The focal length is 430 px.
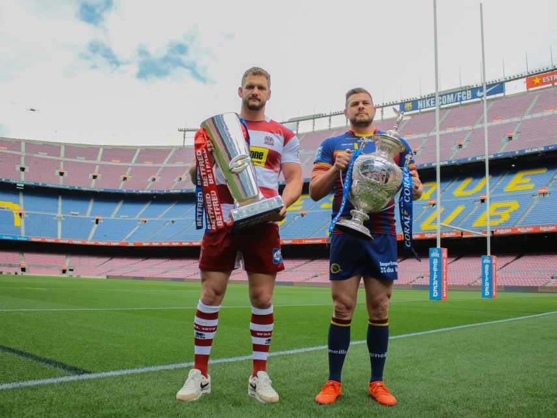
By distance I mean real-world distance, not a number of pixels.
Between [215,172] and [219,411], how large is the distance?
1.42 meters

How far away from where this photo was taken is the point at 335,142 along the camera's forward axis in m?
3.04

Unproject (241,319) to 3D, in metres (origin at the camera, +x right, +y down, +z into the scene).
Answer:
(-0.59, 1.76, 6.92)

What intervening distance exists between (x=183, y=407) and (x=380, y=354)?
125cm

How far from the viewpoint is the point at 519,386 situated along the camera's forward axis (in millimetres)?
2897

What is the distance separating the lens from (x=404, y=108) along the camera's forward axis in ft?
128

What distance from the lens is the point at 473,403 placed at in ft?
8.21

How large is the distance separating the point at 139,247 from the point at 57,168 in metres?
10.9

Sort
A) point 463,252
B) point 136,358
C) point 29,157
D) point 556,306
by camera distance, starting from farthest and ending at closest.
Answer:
point 29,157 → point 463,252 → point 556,306 → point 136,358

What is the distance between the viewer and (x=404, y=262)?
2951cm

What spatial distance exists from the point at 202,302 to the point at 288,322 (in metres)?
4.10

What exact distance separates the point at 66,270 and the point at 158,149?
1634 cm

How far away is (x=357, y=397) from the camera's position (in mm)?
2654

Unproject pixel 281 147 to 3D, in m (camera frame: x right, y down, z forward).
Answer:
(0.02, -0.42, 2.99)

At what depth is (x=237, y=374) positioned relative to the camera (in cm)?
318

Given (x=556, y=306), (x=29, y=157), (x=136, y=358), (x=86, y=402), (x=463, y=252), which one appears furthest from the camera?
(x=29, y=157)

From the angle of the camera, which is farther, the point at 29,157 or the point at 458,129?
the point at 29,157

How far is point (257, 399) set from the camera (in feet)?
8.33

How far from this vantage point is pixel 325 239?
29.5 metres

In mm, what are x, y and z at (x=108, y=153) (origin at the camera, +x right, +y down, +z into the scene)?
(-18069, -5929, 46431)

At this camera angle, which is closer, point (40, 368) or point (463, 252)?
point (40, 368)

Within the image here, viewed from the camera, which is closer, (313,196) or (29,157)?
(313,196)

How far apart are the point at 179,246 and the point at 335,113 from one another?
19721 mm
